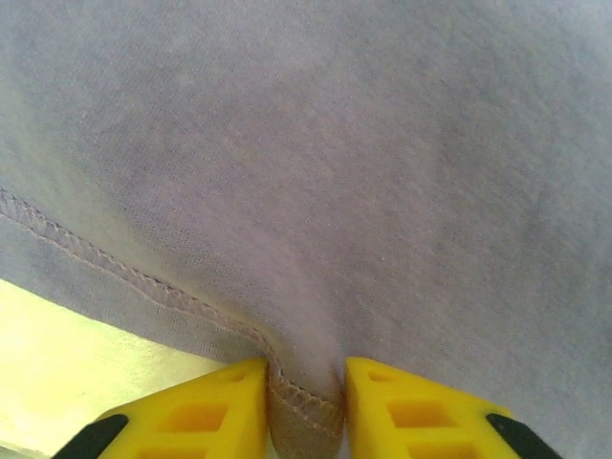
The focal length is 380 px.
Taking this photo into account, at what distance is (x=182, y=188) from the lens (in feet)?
0.29

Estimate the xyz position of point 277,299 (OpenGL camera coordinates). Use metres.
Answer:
(-0.007, -0.016, -0.090)

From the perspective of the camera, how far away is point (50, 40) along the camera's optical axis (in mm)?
84

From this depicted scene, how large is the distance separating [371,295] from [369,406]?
0.103 feet

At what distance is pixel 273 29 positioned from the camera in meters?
0.09

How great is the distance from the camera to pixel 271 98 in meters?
0.09

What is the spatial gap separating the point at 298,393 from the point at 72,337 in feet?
0.18

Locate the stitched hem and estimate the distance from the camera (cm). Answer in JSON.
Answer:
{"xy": [143, 277], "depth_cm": 8.6}

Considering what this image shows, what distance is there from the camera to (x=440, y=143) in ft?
0.31

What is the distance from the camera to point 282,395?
8.8cm

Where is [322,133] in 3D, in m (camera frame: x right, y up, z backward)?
(0.004, 0.024, -0.091)

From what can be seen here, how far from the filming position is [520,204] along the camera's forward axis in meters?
0.10

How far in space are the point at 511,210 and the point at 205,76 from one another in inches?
3.28

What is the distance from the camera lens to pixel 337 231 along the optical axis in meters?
0.09

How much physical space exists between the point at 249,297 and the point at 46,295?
0.155 ft
